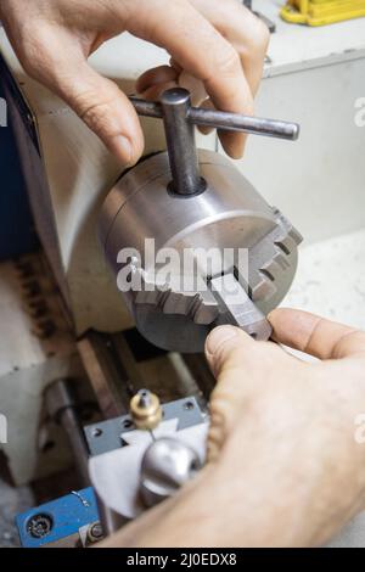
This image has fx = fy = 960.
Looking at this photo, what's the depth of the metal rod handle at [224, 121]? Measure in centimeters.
I'd estimate 49.9 centimeters.
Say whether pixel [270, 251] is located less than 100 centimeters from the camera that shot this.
Yes.
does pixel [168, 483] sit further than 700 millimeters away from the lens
No.
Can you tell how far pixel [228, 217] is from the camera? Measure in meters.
I'd estimate 0.522 meters.
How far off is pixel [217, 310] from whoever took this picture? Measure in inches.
Pixel [217, 310] sits about 21.0 inches away.
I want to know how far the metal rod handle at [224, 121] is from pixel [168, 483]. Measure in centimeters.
Estimated: 19.0 centimeters.
